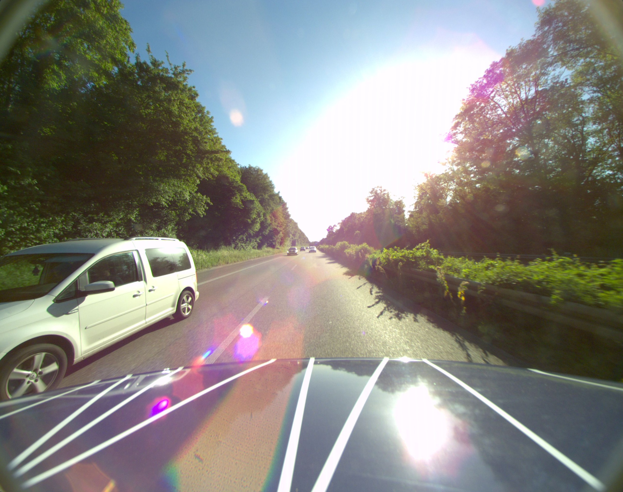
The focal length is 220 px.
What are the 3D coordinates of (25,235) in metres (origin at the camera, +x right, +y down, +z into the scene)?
(-11.99, -0.54, 9.12)

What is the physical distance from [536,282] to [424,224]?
4356 cm

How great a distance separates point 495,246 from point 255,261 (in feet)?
84.6

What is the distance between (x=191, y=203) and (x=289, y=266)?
405 inches

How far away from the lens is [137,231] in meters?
14.7

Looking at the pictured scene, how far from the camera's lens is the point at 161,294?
13.7 ft

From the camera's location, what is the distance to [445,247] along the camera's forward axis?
31290 millimetres

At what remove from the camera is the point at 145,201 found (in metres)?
14.4

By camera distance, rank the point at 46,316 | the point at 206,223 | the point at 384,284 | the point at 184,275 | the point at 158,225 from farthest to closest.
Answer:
1. the point at 206,223
2. the point at 158,225
3. the point at 384,284
4. the point at 184,275
5. the point at 46,316

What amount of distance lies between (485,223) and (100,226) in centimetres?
3429

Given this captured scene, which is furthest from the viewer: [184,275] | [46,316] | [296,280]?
[296,280]

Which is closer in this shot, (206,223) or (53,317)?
(53,317)

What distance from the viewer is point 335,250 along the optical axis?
2829 centimetres

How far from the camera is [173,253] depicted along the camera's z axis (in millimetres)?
4869

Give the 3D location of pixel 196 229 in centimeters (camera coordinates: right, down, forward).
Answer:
(-1211, -203, 2276)

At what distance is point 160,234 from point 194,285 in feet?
48.6

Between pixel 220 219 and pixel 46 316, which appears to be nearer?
pixel 46 316

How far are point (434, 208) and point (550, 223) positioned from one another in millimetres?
38994

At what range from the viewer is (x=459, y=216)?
28857 millimetres

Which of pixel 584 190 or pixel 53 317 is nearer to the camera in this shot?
pixel 53 317

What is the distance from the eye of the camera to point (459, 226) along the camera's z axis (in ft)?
95.1

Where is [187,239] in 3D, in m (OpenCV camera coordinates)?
(-12.44, -0.84, 21.65)

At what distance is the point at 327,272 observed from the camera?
13.4 m
